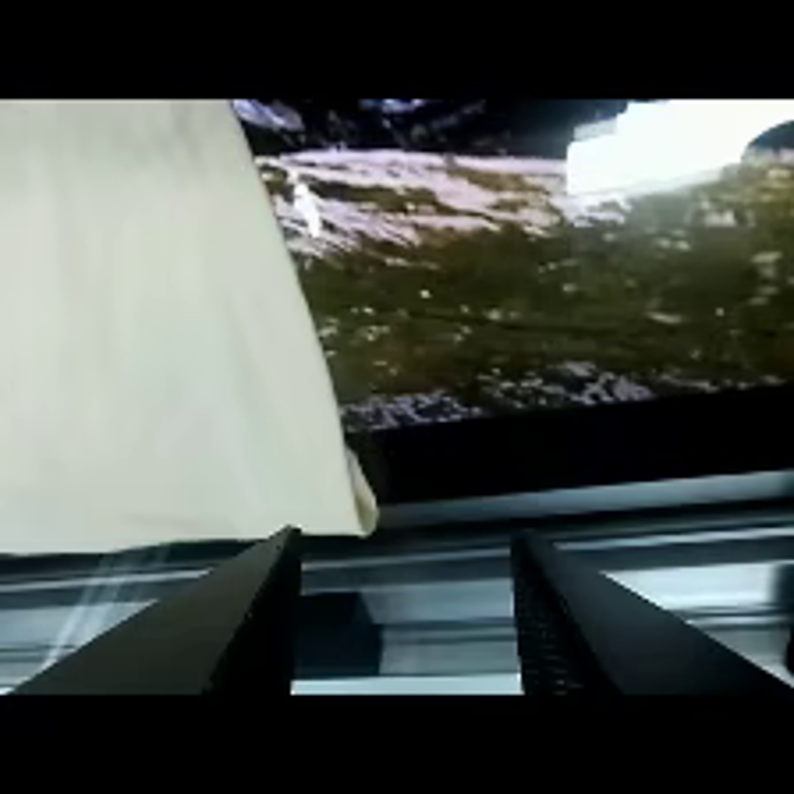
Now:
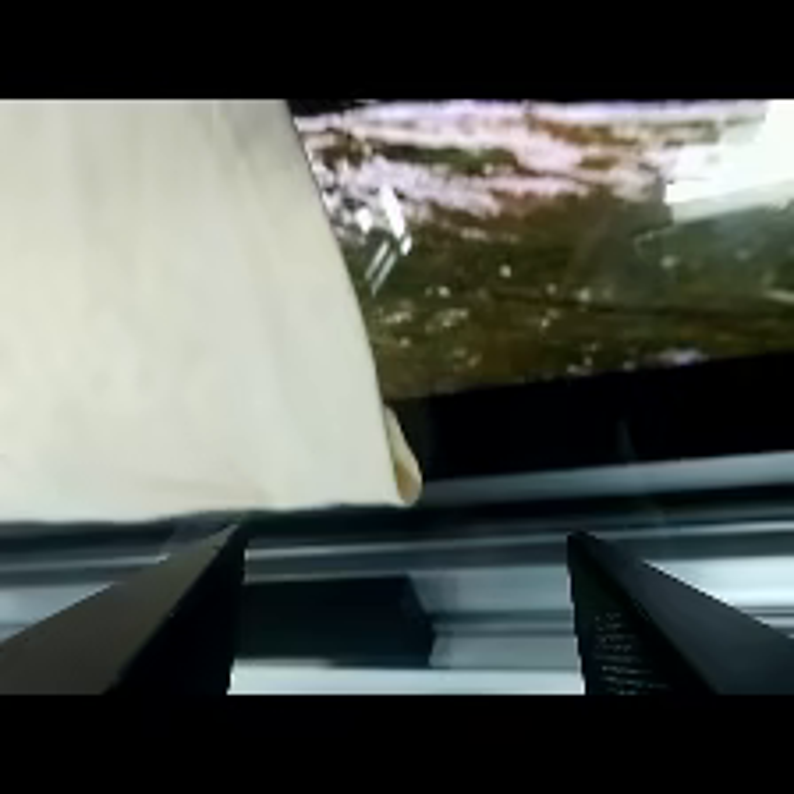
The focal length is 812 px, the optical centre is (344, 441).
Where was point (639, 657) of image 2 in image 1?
on the gripper
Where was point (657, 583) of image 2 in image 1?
on the gripper
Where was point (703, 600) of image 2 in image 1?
on the gripper
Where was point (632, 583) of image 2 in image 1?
on the gripper
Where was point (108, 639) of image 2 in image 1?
on the gripper
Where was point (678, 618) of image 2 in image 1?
on the gripper
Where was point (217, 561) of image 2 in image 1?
on the gripper
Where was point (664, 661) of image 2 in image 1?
on the gripper
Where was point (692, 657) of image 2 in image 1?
on the gripper
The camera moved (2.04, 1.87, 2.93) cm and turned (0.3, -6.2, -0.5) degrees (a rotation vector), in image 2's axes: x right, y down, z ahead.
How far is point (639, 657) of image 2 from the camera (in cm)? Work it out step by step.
In image 1: it moves with the camera, so can't triangulate
Depth by eye ≈ 14.1 cm
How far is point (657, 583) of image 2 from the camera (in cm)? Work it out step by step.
In image 1: it moves with the camera, so can't triangulate
Depth by eye ≈ 14.5 cm
